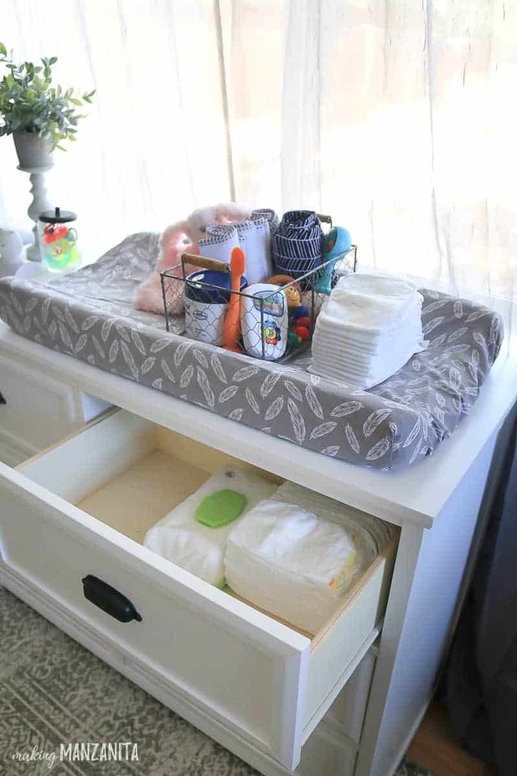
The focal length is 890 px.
Work out how far the pink fluffy blanket located at (x=174, y=252) is from the spot at (x=399, y=603). Answer in a sentence.
The distance separating the pink fluffy blanket located at (x=174, y=252) and the spot at (x=399, y=603) is roughly 0.7m.

What is the true 3D distance from the wire basket located at (x=256, y=309) to the white pedestal stand located at (x=36, y=205)? Answer in a sentence.
A straight line from the wire basket located at (x=256, y=309) to the white pedestal stand located at (x=36, y=205) would be 0.8m long.

From the spot at (x=114, y=426), how far is the spot at (x=344, y=330)? Answer in a sentence.
As the crow flies, the spot at (x=114, y=426) to the spot at (x=344, y=330) is 0.5m.

